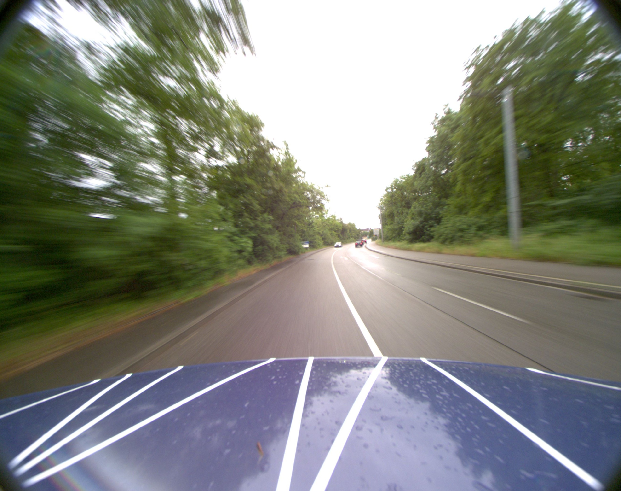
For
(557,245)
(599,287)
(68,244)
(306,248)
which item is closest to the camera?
(68,244)

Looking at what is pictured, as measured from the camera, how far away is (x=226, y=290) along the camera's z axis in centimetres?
812

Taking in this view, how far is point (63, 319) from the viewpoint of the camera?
4.40m

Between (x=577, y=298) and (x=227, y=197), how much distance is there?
52.7ft

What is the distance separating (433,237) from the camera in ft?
81.5

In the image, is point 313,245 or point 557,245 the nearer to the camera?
point 557,245

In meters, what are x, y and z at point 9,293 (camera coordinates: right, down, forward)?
(-4.22, 0.63, 3.05)

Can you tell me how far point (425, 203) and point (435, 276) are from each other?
21.7m

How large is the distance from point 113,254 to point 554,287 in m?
11.0

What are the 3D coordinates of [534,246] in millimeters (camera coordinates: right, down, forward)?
(10809, -72, 10586)

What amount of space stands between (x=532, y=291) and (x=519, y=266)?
15.6 feet

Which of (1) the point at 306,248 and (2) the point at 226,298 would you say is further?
(1) the point at 306,248

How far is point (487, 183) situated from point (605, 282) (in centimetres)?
1587

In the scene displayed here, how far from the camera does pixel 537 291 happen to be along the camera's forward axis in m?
6.65

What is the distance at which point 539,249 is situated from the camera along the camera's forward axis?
10.2 m

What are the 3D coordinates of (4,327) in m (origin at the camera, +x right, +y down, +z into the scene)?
(-4.64, 1.20, 3.30)

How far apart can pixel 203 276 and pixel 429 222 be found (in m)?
25.6

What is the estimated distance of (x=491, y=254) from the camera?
13.1 meters

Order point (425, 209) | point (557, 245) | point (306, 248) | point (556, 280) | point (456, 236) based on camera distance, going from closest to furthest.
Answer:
point (556, 280), point (557, 245), point (456, 236), point (425, 209), point (306, 248)

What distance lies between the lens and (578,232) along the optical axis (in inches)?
444

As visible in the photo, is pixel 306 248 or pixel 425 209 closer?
pixel 425 209

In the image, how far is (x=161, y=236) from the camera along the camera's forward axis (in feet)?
18.8

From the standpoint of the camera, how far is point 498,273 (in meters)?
9.13
